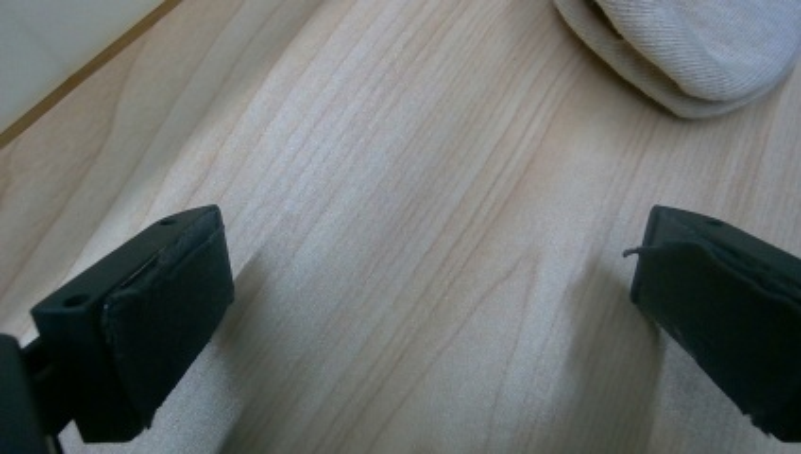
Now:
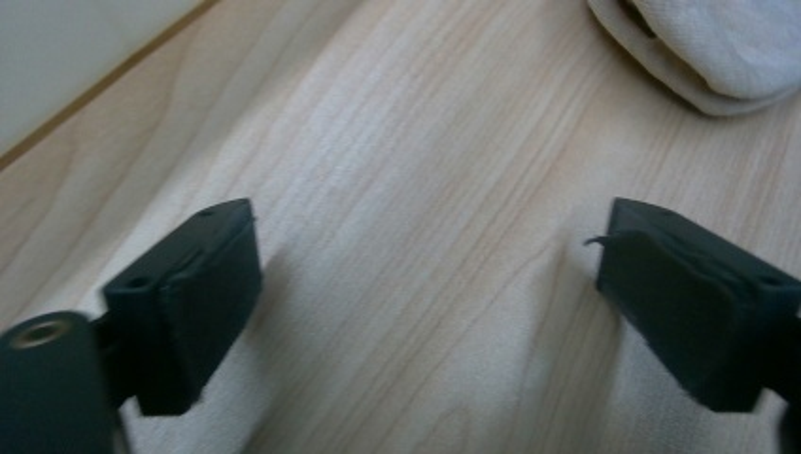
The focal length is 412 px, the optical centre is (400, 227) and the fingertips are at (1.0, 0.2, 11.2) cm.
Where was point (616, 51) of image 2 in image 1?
[585, 52]
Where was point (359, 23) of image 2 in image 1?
[314, 33]
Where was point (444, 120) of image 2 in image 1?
[405, 133]
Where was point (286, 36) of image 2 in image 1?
[236, 50]
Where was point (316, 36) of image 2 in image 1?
[269, 49]
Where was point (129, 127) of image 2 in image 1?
[68, 156]
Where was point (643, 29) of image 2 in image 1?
[610, 30]
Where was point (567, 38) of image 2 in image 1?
[534, 40]
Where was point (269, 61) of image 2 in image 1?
[218, 78]
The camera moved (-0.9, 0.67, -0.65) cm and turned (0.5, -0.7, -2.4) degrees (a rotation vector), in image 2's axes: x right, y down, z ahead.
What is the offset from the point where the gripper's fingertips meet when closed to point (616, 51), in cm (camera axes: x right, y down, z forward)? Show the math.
Match in image 1: (585, 52)
Lens distortion: small
Corrected for the turn = (585, 52) rotated by (-0.5, 0.7, 2.4) degrees = (598, 63)
Parallax in x = 598 - 616 = -18 px
Pixels from centre = 598 - 400 = 198 px
Depth = (focal length · move right - pixels from centre · move ahead) / parallax = (412 · (-0.9) - 198 · (-0.65)) / (-18) = (-370.8 - (-128.7)) / (-18) = -242.1 / (-18) = 13.4 cm
Right of the camera = (x - centre x) · depth / focal length = (616 - 400) · 13.4 / 412 = 7.0 cm
Down from the camera = (y - centre y) · depth / focal length = (51 - 227) · 13.4 / 412 = -5.7 cm
From the fingertips = (right, down, depth) - fingertips = (7.0, -5.7, 13.4) - (1.0, 0.2, 11.2) = (6.0, -5.9, 2.2) cm
Would closing now pinch that exact spot? no
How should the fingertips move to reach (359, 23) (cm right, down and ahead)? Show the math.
Match in image 1: (314, 33)
Lens distortion: small
Corrected for the turn = (314, 33) rotated by (-0.5, 0.7, 2.4) degrees = (328, 35)
Parallax in x = 328 - 359 = -31 px
Pixels from centre = 328 - 400 = -72 px
Depth = (focal length · move right - pixels from centre · move ahead) / parallax = (412 · (-0.9) - (-72) · (-0.65)) / (-31) = (-370.8 - 46.8) / (-31) = -417.6 / (-31) = 13.5 cm
Right of the camera = (x - centre x) · depth / focal length = (359 - 400) · 13.5 / 412 = -1.3 cm
Down from the camera = (y - centre y) · depth / focal length = (23 - 227) · 13.5 / 412 = -6.7 cm
From the fingertips = (right, down, depth) - fingertips = (-1.3, -6.7, 13.5) - (1.0, 0.2, 11.2) = (-2.3, -6.9, 2.3) cm
Would closing now pinch that exact spot? no
